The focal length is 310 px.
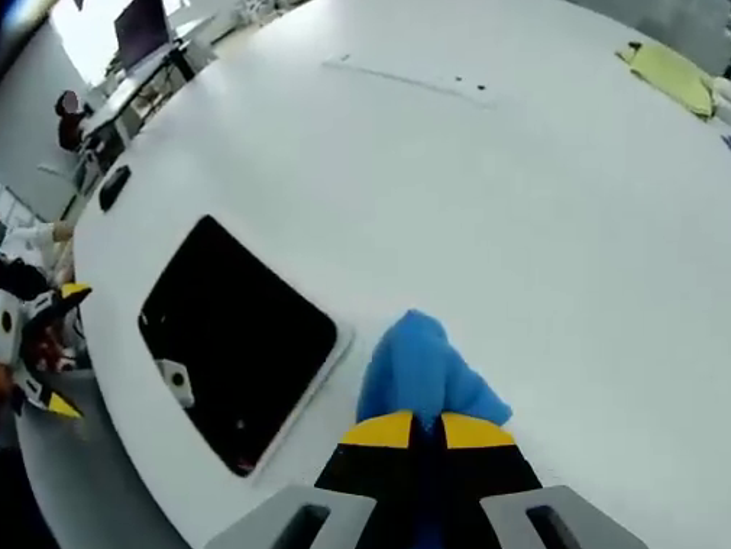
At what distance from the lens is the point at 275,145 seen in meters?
0.34

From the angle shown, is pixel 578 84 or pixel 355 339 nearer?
pixel 355 339

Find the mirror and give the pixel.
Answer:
[236,339]

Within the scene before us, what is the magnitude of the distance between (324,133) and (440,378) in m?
0.30

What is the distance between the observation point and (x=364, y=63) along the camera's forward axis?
0.38 metres

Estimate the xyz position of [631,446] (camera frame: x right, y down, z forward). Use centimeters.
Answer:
(18.7, 13.0, 13.0)

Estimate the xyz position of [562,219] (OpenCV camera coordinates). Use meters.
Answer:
(0.162, -0.047, 0.213)

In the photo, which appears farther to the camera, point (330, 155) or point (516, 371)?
point (330, 155)

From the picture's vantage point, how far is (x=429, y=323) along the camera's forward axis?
13.1cm

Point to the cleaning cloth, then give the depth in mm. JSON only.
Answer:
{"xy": [423, 374], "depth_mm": 117}

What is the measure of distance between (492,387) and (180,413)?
282 millimetres

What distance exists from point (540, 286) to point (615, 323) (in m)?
0.07

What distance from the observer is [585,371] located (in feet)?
0.54

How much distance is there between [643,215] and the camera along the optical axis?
19.1 cm

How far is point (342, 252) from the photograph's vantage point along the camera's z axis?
252 millimetres

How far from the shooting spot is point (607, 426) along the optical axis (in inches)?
5.70

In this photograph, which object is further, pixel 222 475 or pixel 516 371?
pixel 222 475

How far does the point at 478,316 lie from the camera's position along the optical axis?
204 mm

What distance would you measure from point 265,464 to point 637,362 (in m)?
0.30
